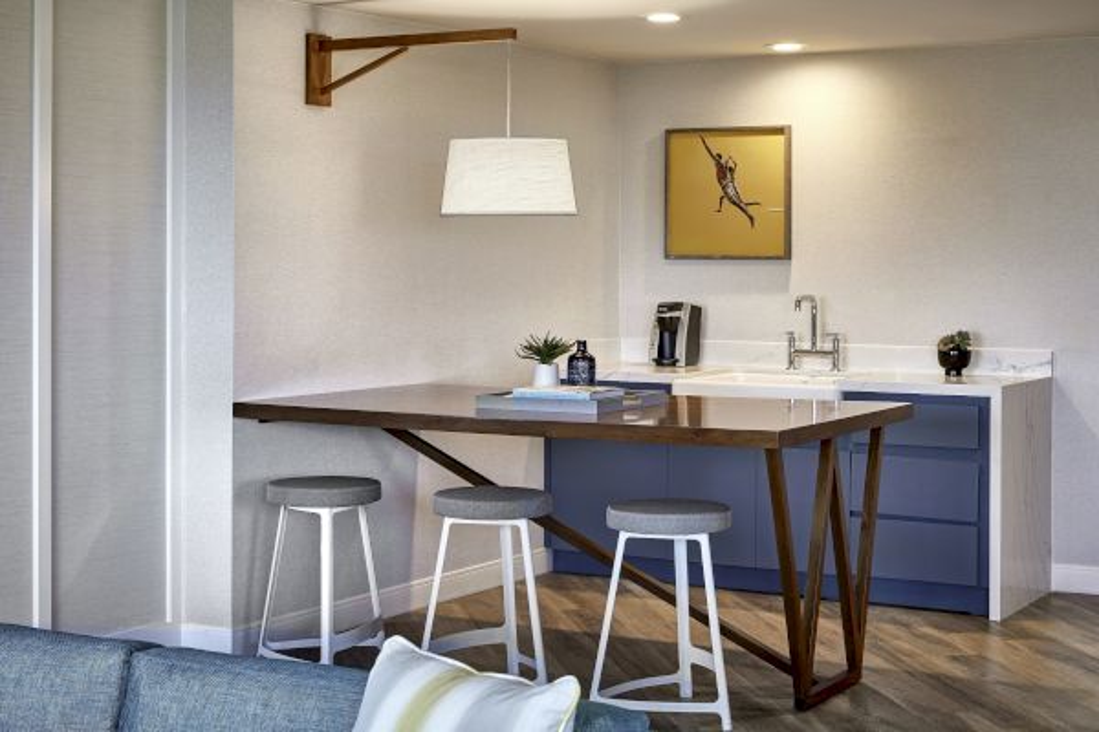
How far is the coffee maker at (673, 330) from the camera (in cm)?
704.3
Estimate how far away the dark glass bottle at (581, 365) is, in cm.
520.3
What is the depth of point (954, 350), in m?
6.43
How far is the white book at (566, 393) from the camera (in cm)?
487.5
